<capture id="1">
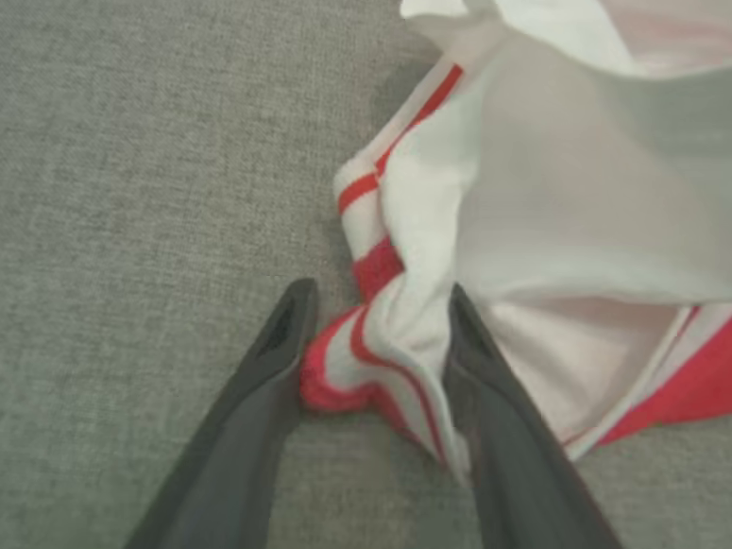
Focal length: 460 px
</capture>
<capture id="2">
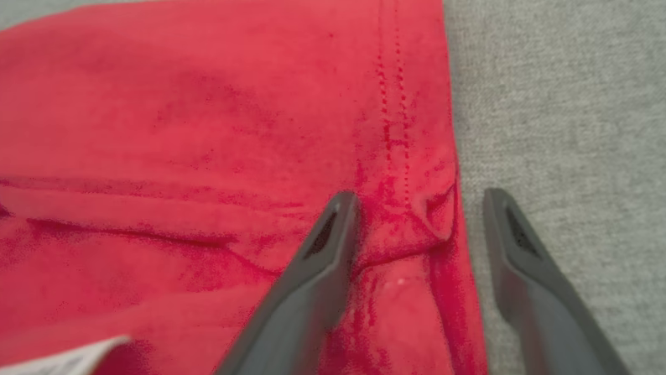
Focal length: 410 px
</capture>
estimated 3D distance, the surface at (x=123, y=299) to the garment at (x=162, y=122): 0.046 m.
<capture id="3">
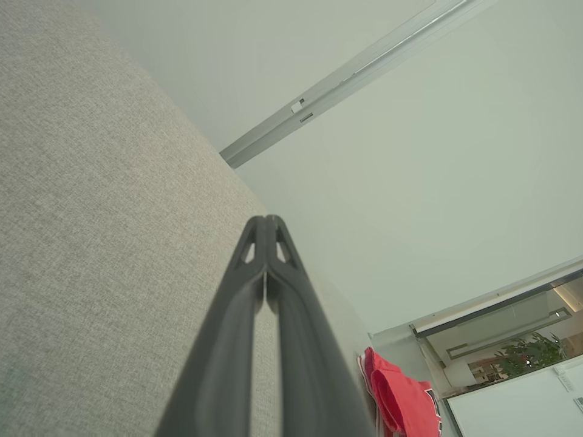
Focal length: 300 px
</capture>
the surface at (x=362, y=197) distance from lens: 0.911 m.
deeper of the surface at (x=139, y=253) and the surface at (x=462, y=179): The surface at (x=462, y=179).
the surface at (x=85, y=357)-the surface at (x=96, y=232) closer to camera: The surface at (x=85, y=357).
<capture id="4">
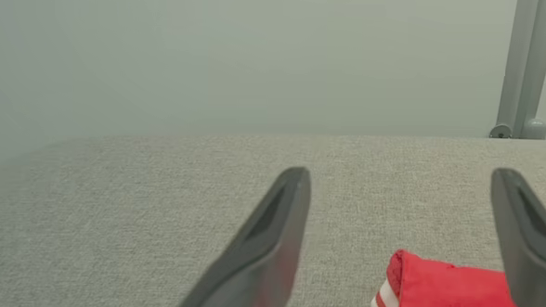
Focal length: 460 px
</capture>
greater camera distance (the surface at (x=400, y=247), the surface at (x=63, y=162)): The surface at (x=63, y=162).
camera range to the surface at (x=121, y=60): 0.758 m.
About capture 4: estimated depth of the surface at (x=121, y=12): 0.720 m.
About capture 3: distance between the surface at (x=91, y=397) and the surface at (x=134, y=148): 0.203 m.
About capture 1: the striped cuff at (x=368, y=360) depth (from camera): 0.084 m.
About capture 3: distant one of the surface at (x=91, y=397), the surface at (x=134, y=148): The surface at (x=134, y=148).
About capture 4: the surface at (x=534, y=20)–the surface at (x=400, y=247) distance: 0.512 m.
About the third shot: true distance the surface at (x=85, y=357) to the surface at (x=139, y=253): 0.079 m.
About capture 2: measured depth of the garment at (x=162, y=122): 0.119 m.
